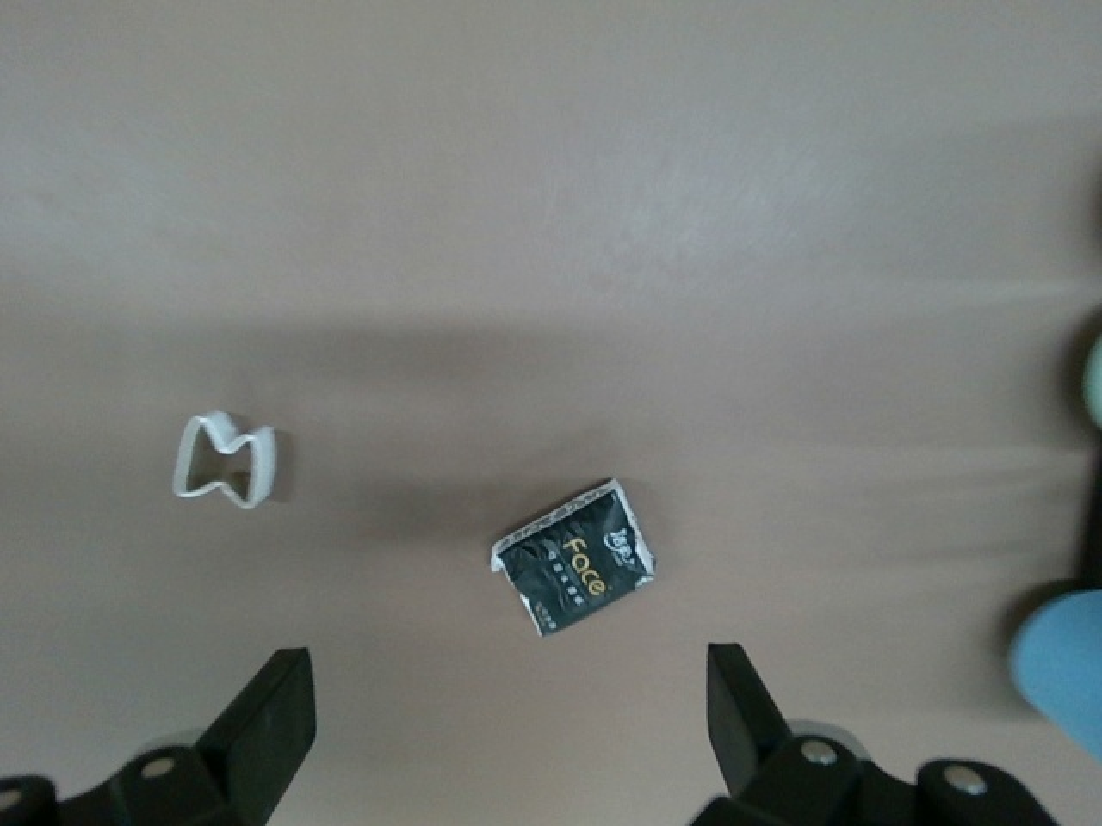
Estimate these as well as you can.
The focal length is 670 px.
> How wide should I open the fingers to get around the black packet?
2.8 in
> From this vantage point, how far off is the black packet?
13.5 in
